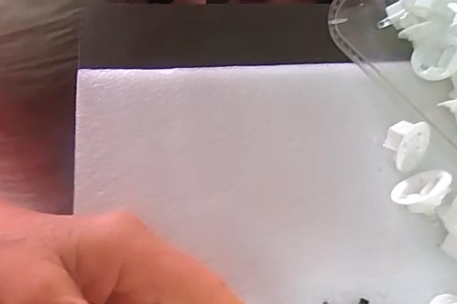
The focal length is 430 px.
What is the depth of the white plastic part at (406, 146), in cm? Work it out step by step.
Edges: (405, 120), (405, 173)
True size ≈ 3.4 cm
Size in the image = 173 - 120 = 53 px
Distance = focal length * true size / size in the image = 430 * 3.4 / 53 = 27.6 cm
